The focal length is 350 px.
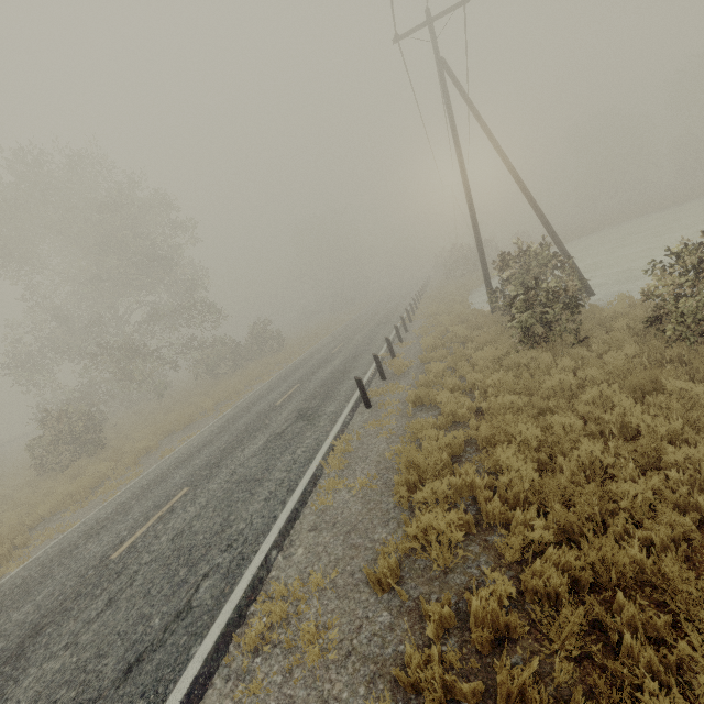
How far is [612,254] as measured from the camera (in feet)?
74.4

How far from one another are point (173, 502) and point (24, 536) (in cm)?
556

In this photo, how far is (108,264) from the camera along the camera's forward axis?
74.4 ft

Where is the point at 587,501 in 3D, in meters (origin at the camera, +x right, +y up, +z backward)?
(2.78, -1.76, -4.15)

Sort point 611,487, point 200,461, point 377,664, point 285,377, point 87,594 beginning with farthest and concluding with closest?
point 285,377 > point 200,461 > point 87,594 > point 611,487 > point 377,664

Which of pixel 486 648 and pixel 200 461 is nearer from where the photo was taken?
pixel 486 648

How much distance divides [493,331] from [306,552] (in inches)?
395

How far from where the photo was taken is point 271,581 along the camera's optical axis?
16.7 ft

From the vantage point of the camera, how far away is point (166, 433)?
55.5ft

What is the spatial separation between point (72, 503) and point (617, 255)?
97.7 feet

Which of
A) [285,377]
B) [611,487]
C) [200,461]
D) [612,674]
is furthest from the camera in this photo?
[285,377]

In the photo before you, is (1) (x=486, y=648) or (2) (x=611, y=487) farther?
(2) (x=611, y=487)

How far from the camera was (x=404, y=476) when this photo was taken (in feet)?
19.5

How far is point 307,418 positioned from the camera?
11094 mm

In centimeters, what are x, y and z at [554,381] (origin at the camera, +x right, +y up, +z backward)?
(420, -60, -728)

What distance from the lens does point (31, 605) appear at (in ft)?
21.1

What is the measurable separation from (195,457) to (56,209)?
21.0 metres

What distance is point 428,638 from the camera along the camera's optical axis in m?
3.67

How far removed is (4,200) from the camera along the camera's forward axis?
64.9 ft

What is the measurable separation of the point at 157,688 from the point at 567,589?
182 inches

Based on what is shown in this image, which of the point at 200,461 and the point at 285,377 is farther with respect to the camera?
the point at 285,377

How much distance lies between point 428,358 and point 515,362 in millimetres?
3969
